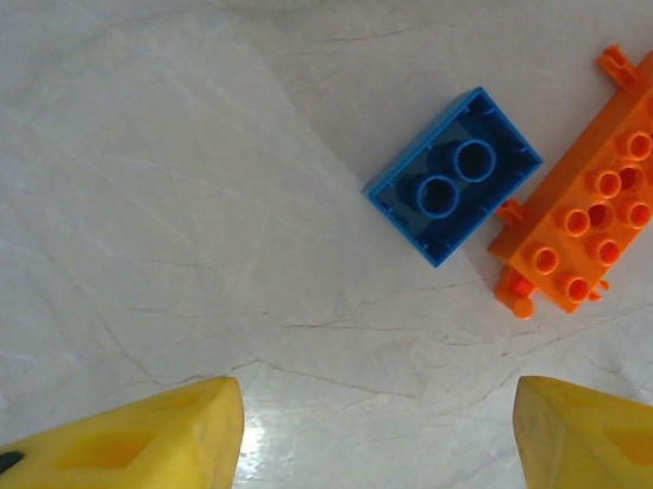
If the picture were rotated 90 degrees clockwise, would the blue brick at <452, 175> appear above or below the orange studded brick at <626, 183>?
above

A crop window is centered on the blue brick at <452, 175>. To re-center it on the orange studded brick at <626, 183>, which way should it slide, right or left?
right

